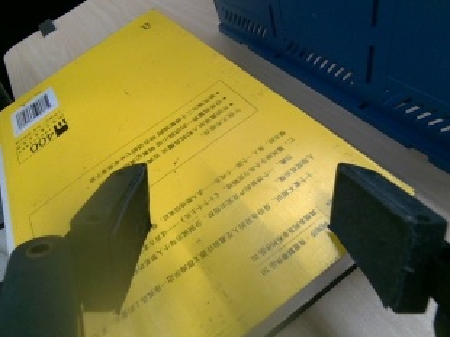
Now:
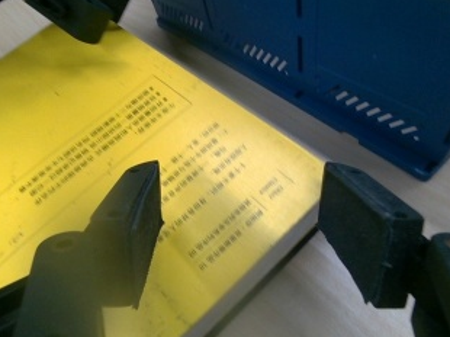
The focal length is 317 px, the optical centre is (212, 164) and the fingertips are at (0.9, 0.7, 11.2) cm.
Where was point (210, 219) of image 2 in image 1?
[274, 226]
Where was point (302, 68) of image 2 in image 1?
[370, 79]
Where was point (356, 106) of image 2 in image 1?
[429, 121]
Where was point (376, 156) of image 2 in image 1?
[449, 175]
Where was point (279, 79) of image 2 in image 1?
[343, 89]
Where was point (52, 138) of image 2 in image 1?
[121, 135]
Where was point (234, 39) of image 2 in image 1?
[298, 48]
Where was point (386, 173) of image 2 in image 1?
out of view
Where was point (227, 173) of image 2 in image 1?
[292, 181]
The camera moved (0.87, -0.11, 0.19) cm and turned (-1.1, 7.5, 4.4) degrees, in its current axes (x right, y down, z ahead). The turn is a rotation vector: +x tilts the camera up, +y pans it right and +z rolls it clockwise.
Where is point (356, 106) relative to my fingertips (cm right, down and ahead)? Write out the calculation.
Match in image 1: (429, 121)
Lens distortion: small
Corrected for the turn = (429, 121) rotated by (1.1, -7.5, -4.4) degrees = (370, 104)
Parallax in x = 370 − 356 = 14 px
Pixels from centre = 370 − 212 = 158 px
Depth = (focal length × move right − pixels from centre × move ahead) / parallax = (317 × 0.87 − 158 × 0.19) / 14 = (275.79 − 30.02) / 14 = 245.77 / 14 = 17.6 cm
Right of the camera = (x − centre x) × depth / focal length = (356 − 212) × 17.6 / 317 = 8.0 cm
Down from the camera = (y − centre y) × depth / focal length = (106 − 164) × 17.6 / 317 = -3.2 cm
Offset = (right, down, depth) − fingertips = (8.0, -3.2, 17.6) − (0.9, 0.7, 11.2) = (7.1, -3.9, 6.4) cm
Between the fingers? no
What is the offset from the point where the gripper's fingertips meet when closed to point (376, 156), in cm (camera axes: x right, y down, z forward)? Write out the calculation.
Match in image 1: (449, 175)
Lens distortion: small
Corrected for the turn = (449, 175) rotated by (1.1, -7.5, -4.4) degrees = (390, 153)
Parallax in x = 390 − 376 = 14 px
Pixels from centre = 390 − 212 = 178 px
Depth = (focal length × move right − pixels from centre × move ahead) / parallax = (317 × 0.87 − 178 × 0.19) / 14 = (275.79 − 33.82) / 14 = 241.97 / 14 = 17.3 cm
Right of the camera = (x − centre x) × depth / focal length = (376 − 212) × 17.3 / 317 = 9.0 cm
Down from the camera = (y − centre y) × depth / focal length = (156 − 164) × 17.3 / 317 = -0.4 cm
Offset = (right, down, depth) − fingertips = (9.0, -0.4, 17.3) − (0.9, 0.7, 11.2) = (8.1, -1.1, 6.1) cm
Between the fingers? no
